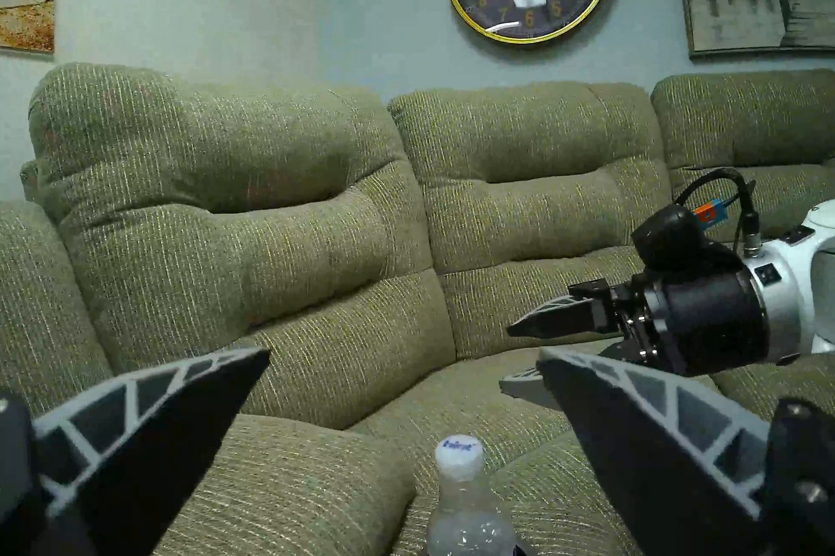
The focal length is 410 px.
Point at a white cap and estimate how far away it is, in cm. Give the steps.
Location: (460, 453)
Edges: (435, 457), (484, 457)
Span in pixels = 484 - 435 = 49 px
Actual span: about 3.4 cm
Depth = focal length * actual span / span in pixels = 410 * 3.4 / 49 = 28.4 cm
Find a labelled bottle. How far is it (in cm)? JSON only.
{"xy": [472, 538], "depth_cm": 27.7}
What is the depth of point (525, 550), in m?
0.317
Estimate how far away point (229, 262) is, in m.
0.619
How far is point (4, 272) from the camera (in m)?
0.447
